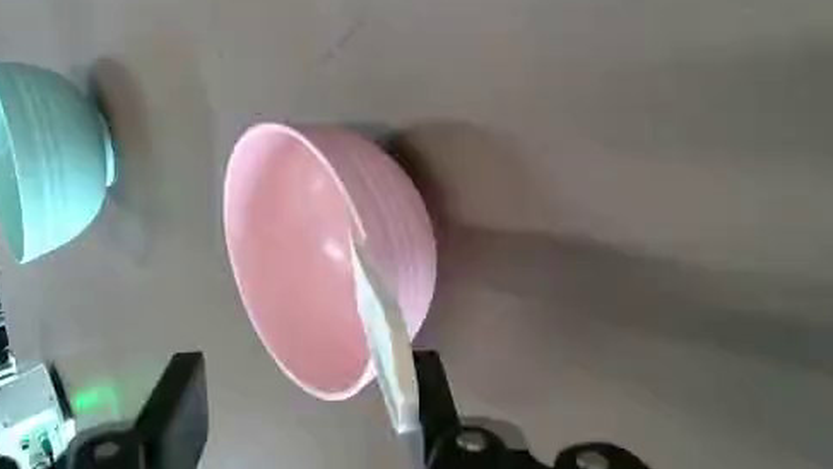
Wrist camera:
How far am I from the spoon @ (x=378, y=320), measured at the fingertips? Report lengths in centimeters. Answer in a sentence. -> That's about 2.7 centimetres.
